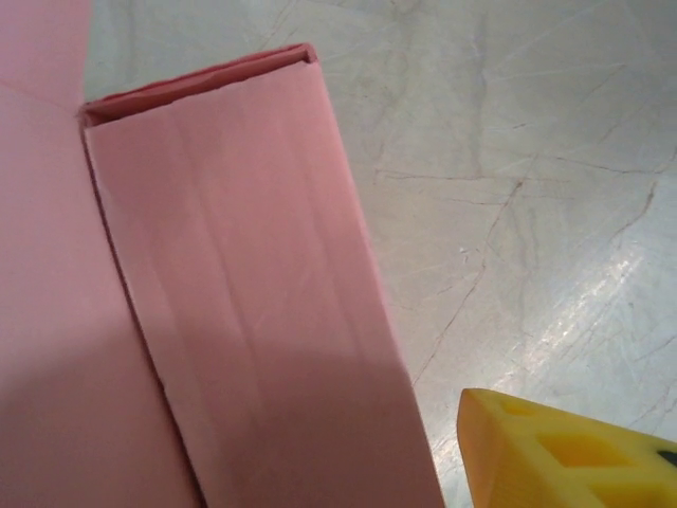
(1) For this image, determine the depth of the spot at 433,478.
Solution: around 7.6 cm
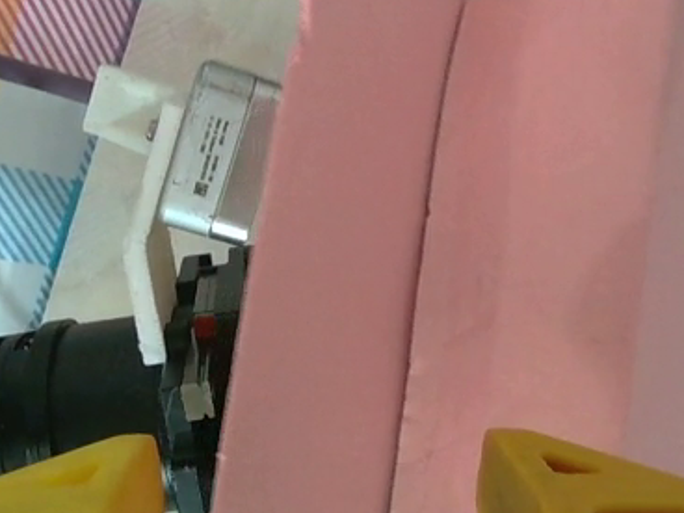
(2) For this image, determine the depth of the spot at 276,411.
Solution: around 11.7 cm
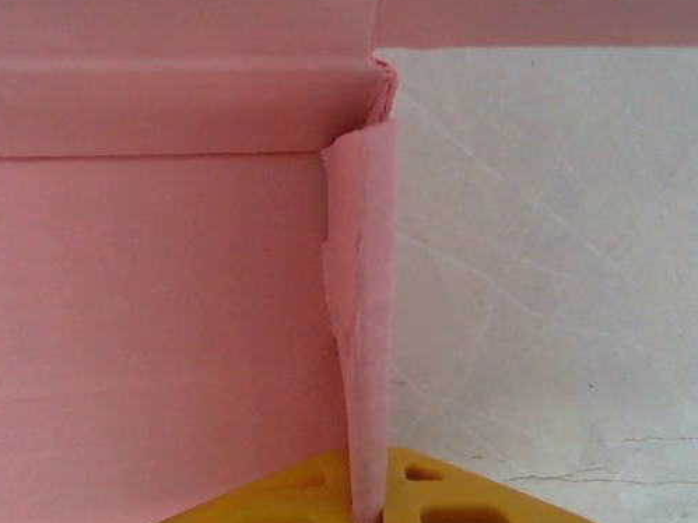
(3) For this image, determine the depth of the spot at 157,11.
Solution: around 9.8 cm
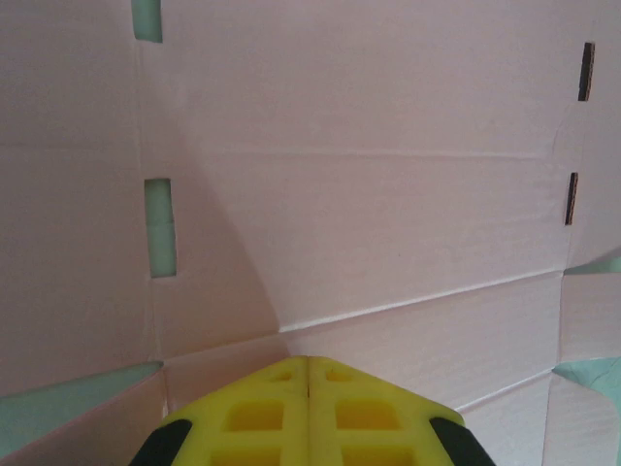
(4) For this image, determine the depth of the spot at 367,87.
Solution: around 9.1 cm
